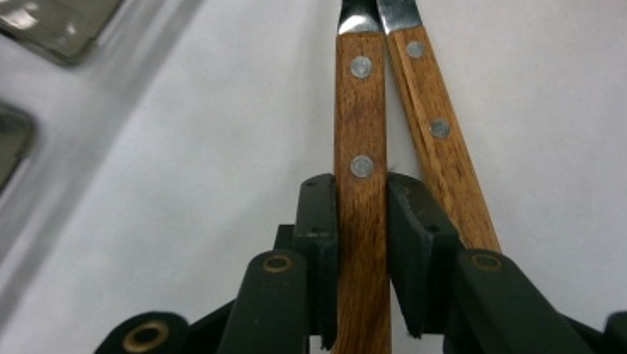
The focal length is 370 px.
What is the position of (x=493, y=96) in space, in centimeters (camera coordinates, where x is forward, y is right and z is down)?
(12.2, 6.1, -2.7)

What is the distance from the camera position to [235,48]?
134 millimetres

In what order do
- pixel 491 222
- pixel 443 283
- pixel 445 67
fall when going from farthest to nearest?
pixel 445 67 → pixel 491 222 → pixel 443 283

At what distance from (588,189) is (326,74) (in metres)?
0.094

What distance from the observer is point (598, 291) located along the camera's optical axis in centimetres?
11.0

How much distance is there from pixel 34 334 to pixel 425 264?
13.1cm

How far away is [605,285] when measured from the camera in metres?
0.110

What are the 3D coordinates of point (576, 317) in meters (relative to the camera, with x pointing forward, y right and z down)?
(0.109, 0.081, 0.043)

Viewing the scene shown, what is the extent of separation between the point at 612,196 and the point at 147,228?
6.00 inches

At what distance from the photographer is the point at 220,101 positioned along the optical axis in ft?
0.429

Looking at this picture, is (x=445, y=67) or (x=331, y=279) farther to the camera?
(x=445, y=67)

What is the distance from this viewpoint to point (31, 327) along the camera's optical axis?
0.124 meters

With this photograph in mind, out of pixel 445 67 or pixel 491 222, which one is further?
pixel 445 67

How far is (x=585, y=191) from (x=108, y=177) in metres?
0.159

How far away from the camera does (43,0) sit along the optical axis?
0.112 meters

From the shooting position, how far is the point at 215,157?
0.419 feet

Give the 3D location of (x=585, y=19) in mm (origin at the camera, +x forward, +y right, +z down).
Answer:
(124, 94, -55)

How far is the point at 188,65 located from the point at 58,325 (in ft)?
0.319

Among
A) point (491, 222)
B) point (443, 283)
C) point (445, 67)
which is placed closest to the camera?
point (443, 283)

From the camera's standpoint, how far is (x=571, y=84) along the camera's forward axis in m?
0.121

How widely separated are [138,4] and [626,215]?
0.601ft

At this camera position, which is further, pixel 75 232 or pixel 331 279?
pixel 75 232

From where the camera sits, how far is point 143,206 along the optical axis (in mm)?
127
